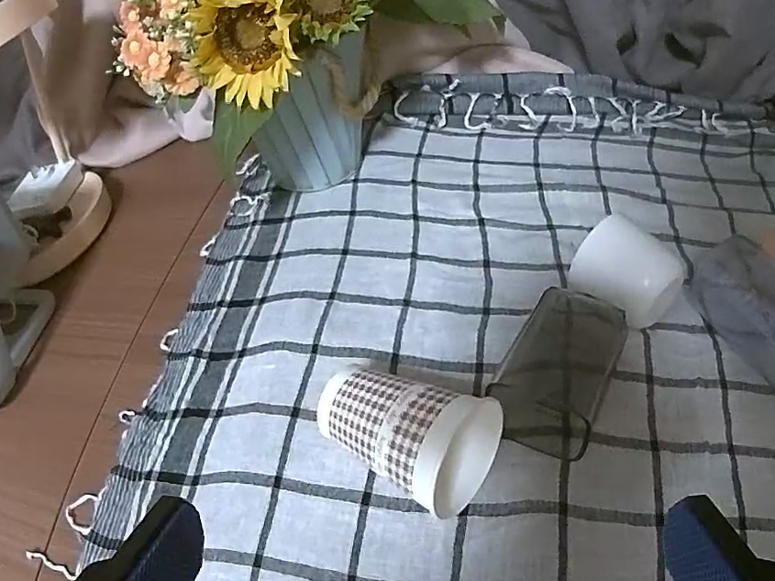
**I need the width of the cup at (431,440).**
0.058 metres.

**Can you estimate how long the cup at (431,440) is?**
0.107 metres.

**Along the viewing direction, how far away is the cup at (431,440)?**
0.284 metres.

